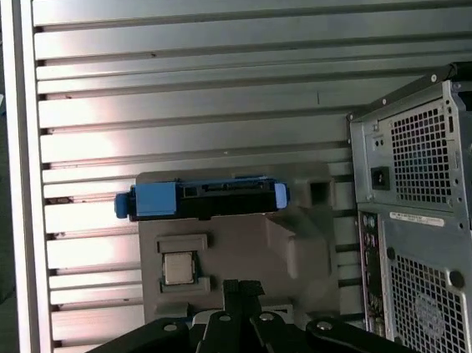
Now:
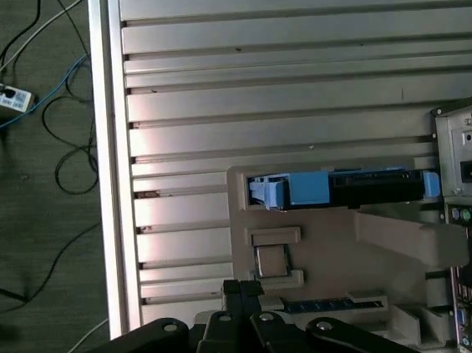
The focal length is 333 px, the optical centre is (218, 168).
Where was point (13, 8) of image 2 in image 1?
out of view
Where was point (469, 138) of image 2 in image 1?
[377, 144]
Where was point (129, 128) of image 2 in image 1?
[40, 134]
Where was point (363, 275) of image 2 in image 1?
[274, 283]
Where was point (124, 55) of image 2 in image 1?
[36, 61]
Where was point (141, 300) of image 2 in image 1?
[51, 306]
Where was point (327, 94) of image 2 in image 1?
[241, 99]
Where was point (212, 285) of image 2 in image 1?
[125, 292]
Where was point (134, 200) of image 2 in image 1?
[45, 206]
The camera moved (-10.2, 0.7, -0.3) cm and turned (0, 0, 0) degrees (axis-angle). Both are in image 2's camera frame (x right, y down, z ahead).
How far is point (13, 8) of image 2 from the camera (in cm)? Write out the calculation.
In image 1: out of view, so can't triangulate
Depth by eye ≈ 123.5 cm
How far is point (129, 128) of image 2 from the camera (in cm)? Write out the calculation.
In image 1: (40, 134)
Lens distortion: small
Without the rotation = (40, 134) rotated by (0, 0, 0) degrees = (40, 134)
Disparity in x = 40 - 129 = -89 px
Pixels from centre = 40 - 218 = -178 px
Depth = (focal length * move right - pixels from centre * move ahead) / disparity = (333 * (-10.2) - (-178) * (-0.3)) / (-89) = (-3396.6 - 53.4) / (-89) = -3450 / (-89) = 38.8 cm
